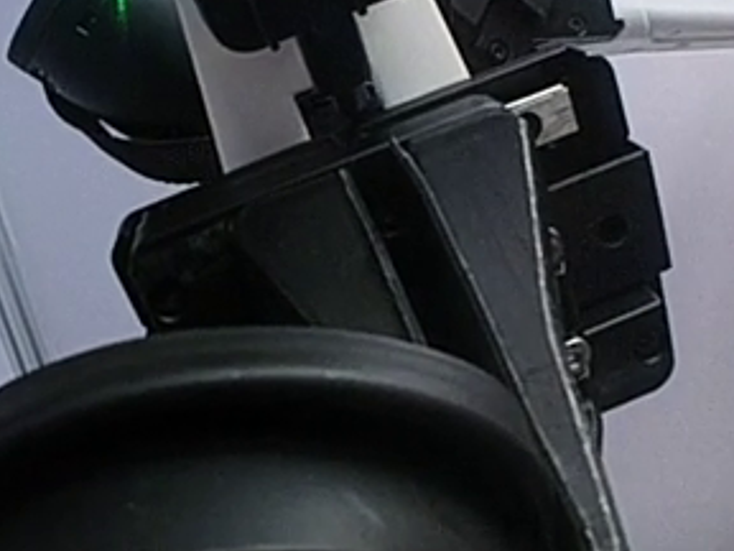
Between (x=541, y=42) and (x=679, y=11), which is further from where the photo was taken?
(x=679, y=11)

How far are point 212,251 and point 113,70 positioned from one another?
84 millimetres

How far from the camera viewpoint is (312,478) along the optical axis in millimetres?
75

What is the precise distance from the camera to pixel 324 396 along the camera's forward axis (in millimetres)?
77

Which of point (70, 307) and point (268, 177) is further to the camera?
point (70, 307)

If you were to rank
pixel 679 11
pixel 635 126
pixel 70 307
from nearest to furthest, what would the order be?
1. pixel 679 11
2. pixel 635 126
3. pixel 70 307

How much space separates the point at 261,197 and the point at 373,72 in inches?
1.28

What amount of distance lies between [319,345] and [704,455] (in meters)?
0.650

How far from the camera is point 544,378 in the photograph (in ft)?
0.348

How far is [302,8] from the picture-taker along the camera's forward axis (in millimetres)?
132

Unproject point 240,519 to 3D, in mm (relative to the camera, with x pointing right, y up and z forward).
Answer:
(-10, -21, 71)

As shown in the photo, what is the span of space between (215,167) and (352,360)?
0.148 meters

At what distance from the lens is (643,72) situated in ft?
1.954

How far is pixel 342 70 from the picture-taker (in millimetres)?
147

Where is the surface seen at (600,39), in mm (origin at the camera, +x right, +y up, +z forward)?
(72, 70, 250)

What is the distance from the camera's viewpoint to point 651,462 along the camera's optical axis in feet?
2.193

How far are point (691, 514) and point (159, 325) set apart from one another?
0.628 m

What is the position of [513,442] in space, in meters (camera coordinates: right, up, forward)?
(0.015, -0.017, 0.085)

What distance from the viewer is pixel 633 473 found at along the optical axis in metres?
0.676

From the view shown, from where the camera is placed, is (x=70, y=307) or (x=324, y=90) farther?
(x=70, y=307)

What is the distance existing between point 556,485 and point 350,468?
28mm

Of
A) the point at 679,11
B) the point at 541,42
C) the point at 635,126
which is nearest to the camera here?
the point at 541,42

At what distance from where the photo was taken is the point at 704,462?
0.650m
